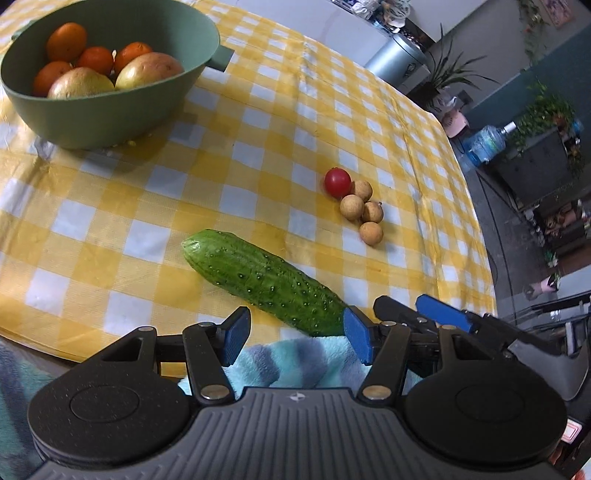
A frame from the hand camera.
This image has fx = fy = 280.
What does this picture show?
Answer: A black gripper with blue pads is close to a table where various foods sit on a checkered cloth.
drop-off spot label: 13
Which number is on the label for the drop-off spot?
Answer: The drop-off spot is labelled 13.
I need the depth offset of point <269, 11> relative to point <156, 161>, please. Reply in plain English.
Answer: 96.6 cm behind.
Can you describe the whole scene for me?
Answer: A table is covered with a yellow and white checkered cloth, with a green bowl of fruit near one corner. A cucumber, a small round red item and a few round brown items lie on the cloth, and a black gripper with blue pads reaches in from the bottom. Behind the table are potted plants and a clear bottle with a blue tint.
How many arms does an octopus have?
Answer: An octopus has eight arms.
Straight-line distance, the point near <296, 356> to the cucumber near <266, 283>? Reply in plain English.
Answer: 5.3 cm
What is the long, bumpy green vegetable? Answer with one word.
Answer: Cucumber
